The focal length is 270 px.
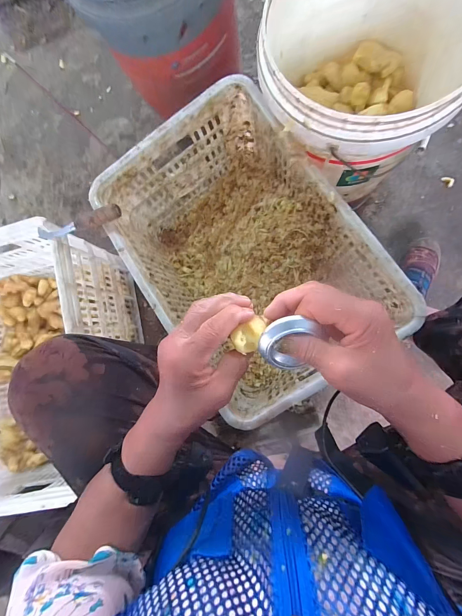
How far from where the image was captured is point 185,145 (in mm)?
533

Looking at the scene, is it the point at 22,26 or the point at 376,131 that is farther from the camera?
the point at 22,26

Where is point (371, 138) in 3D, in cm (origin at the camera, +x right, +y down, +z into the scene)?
(19.0, -22.9, 36.1)

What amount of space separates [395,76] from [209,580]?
79.6 cm

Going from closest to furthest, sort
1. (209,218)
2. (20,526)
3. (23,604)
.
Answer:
1. (23,604)
2. (20,526)
3. (209,218)

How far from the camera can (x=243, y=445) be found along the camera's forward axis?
0.68 meters

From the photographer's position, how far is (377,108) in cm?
50.4

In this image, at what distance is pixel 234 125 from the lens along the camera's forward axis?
0.55 meters

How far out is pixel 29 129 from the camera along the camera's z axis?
0.85 meters

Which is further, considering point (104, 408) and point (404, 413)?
point (104, 408)

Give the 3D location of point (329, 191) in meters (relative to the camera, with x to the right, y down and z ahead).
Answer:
(0.157, -0.186, 0.427)

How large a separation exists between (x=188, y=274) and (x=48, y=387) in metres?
0.46

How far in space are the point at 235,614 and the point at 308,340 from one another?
0.20 m

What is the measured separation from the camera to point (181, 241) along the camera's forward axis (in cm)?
73.7

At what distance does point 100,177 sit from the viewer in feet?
1.62

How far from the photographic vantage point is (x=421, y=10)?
0.43m

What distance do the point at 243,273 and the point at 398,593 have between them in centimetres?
53.0

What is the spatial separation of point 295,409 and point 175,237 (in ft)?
1.82

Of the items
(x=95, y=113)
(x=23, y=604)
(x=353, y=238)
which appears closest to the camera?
(x=23, y=604)

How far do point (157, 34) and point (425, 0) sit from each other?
1.441 feet

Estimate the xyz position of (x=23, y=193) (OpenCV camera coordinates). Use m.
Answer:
(-0.651, -0.361, 0.849)

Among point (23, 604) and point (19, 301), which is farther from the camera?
point (19, 301)

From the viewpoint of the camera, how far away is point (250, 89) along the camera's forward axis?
1.500ft
